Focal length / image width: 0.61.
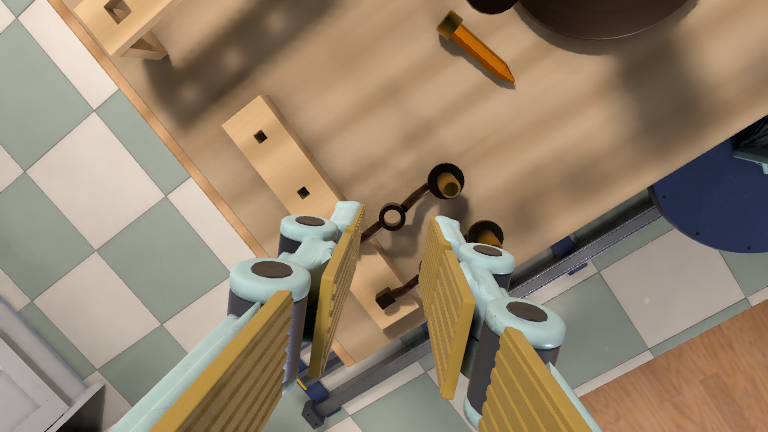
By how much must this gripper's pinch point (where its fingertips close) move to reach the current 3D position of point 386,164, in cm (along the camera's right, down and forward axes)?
(-0.1, -6.1, 19.4)

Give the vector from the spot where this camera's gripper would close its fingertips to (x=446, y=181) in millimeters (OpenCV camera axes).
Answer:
(40, -42, 129)

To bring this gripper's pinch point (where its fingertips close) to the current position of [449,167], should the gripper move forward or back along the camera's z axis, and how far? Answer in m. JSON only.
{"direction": "forward", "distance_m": 0.157}

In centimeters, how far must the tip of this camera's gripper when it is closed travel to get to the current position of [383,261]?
19.5

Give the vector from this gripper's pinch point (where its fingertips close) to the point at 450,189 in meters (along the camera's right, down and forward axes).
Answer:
(0.043, -0.037, 0.128)

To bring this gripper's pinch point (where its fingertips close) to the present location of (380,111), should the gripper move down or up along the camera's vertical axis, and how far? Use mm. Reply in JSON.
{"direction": "up", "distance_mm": 103}

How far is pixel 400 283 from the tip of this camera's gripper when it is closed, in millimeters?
202

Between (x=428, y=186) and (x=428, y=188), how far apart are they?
20 millimetres

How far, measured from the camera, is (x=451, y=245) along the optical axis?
0.182 metres

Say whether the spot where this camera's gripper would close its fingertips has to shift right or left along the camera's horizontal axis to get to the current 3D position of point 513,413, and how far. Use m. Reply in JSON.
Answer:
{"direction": "right", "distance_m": 0.025}

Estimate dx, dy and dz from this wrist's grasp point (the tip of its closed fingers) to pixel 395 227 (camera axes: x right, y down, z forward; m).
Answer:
(0.006, -0.009, 0.171)

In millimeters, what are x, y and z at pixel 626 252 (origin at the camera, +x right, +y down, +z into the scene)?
(690, 104, 1348)

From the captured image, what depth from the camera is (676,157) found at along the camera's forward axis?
1.235 ft

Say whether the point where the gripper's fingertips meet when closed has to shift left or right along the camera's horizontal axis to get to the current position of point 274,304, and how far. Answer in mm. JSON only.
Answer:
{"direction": "left", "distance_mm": 29}

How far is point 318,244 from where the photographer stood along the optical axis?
0.159 metres

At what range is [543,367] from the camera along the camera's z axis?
102 mm

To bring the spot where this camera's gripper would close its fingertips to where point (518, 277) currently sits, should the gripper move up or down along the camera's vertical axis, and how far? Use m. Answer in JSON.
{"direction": "down", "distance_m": 0.162}

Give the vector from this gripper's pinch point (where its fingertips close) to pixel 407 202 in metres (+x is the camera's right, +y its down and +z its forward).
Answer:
(0.015, -0.029, 0.173)

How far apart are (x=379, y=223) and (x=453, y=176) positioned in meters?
0.069

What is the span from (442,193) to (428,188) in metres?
0.048
